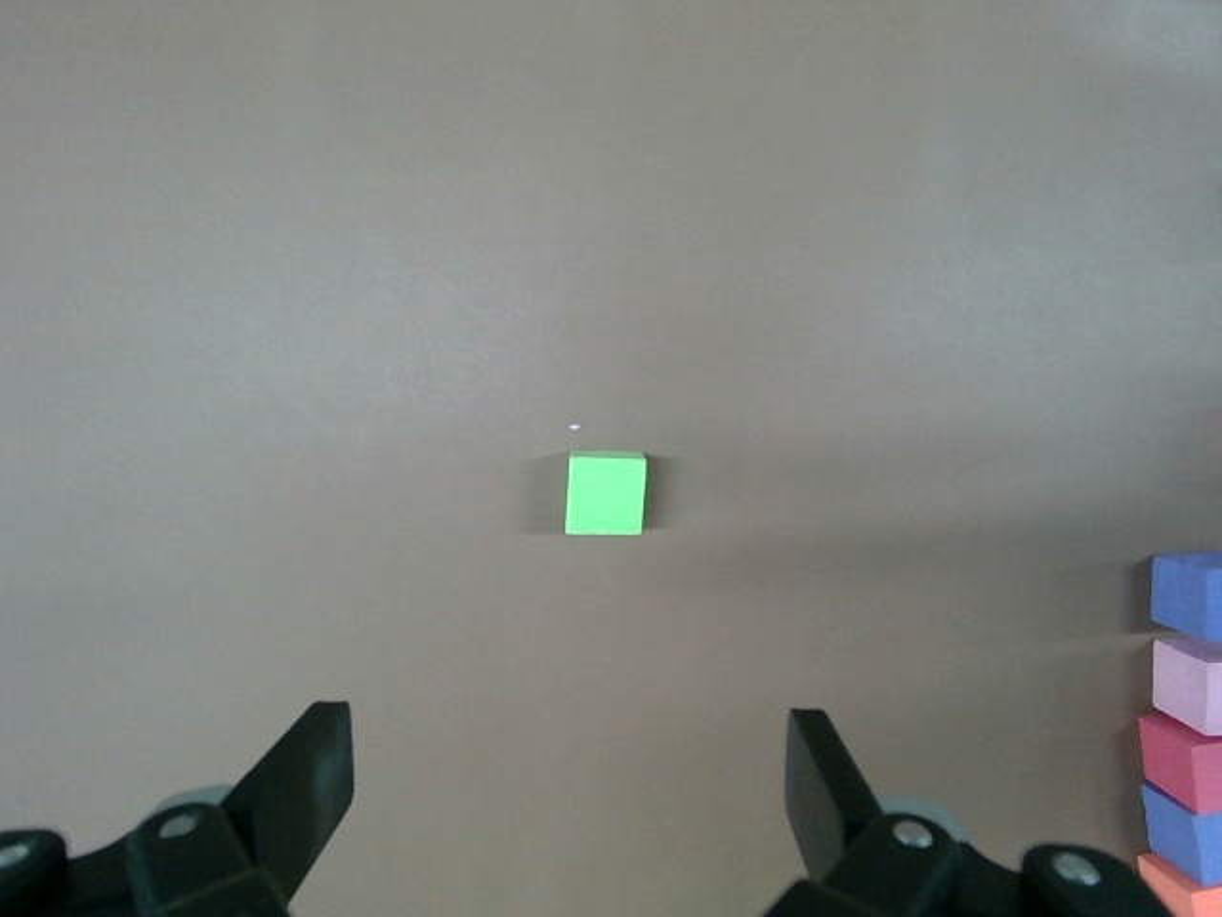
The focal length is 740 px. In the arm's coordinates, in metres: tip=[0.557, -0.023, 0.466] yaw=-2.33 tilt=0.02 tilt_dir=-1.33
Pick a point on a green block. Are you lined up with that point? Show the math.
Green block: pixel (604, 478)
Spot straight below the gripper: (599, 509)
Error right in the image ≈ 0.005 m
Error up in the image ≈ 0.024 m
Image right, in the arm's axes = (cos(yaw), sin(yaw)) = (cos(-2.33), sin(-2.33)) = (-0.688, -0.725)
Image up, in the arm's axes = (-sin(yaw), cos(yaw)) = (0.725, -0.688)
Move = error right × image right + error up × image up = 0.005 × (-0.688, -0.725) + 0.024 × (0.725, -0.688) = (0.014, -0.020) m
Target = tip + move = (0.557, -0.023) + (0.014, -0.020) = (0.571, -0.043) m
Length of the move = √(0.014² + (-0.020)²) = 0.024 m
Lined up (within 0.02 m)? 0.024 ≥ 0.02, so no
